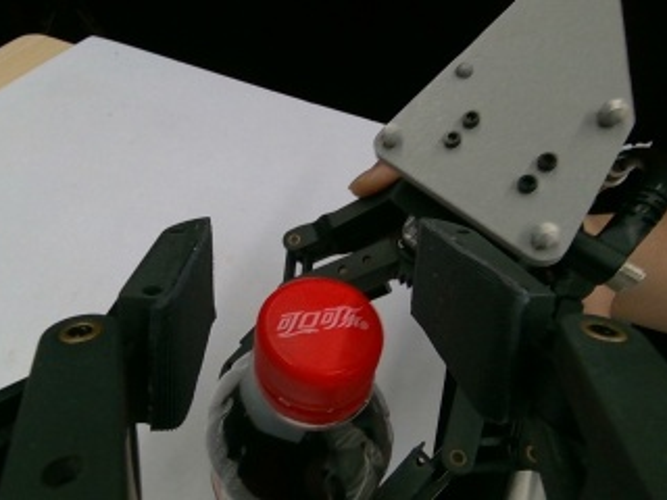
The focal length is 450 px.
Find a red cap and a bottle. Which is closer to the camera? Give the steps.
Red cap: pixel (317, 328), depth ≈ 10.9 cm
Bottle: pixel (299, 432), depth ≈ 13.2 cm
Comparison: 10.9 < 13.2
Closer: red cap
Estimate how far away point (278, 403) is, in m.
0.12
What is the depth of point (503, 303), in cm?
7.8
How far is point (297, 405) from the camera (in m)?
0.12
